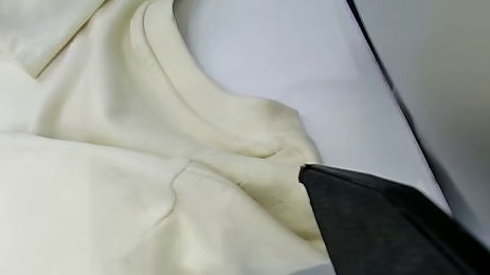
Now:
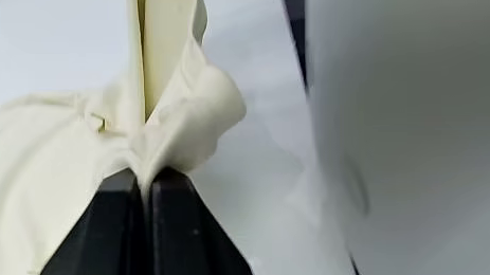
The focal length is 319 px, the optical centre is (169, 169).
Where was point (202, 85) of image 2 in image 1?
moved
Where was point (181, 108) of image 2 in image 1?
moved
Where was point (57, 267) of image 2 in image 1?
on the gripper
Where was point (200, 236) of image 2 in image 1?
on the gripper
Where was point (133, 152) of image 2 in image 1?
moved
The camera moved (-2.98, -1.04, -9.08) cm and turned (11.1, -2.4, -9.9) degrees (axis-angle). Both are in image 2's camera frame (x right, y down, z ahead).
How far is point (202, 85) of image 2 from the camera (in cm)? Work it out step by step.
Same point in image 1: it moved, so can't triangulate
Depth ≈ 9.8 cm
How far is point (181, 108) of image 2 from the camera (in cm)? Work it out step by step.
Same point in image 1: it moved, so can't triangulate
Depth ≈ 9.2 cm
